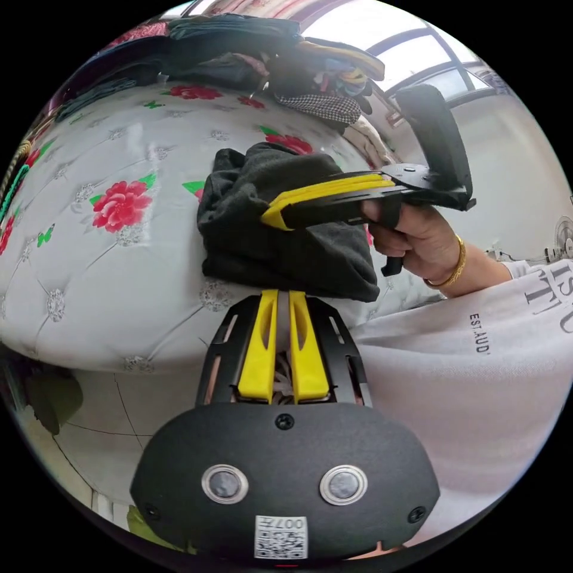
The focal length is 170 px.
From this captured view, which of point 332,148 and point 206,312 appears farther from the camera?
point 332,148

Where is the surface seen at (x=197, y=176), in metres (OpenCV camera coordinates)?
(-0.132, -0.166, 0.188)

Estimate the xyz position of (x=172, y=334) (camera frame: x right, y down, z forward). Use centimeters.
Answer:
(-11.9, 4.4, 14.5)

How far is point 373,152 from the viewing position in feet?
1.903

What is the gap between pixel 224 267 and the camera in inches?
6.45

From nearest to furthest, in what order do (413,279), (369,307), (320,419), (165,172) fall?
(320,419), (165,172), (369,307), (413,279)

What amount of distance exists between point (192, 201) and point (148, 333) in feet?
0.552

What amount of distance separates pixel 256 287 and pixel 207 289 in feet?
0.189

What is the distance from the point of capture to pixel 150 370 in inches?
5.28

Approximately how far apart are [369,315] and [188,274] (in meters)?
0.329

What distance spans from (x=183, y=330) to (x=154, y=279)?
0.062m

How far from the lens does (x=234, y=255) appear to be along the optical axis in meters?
0.166

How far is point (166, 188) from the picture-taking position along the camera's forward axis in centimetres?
16.2

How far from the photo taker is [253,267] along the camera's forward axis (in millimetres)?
176

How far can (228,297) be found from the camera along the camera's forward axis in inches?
7.12

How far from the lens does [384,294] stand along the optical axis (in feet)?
1.202

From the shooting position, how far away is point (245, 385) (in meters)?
0.062

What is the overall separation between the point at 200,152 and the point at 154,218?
0.146 metres

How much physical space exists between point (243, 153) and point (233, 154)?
0.149 feet

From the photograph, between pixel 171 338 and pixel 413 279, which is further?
pixel 413 279

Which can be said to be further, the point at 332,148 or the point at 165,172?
the point at 332,148

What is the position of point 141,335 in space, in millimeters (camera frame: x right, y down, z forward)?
(-149, 45, 128)

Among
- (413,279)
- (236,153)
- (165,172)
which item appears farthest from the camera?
(413,279)
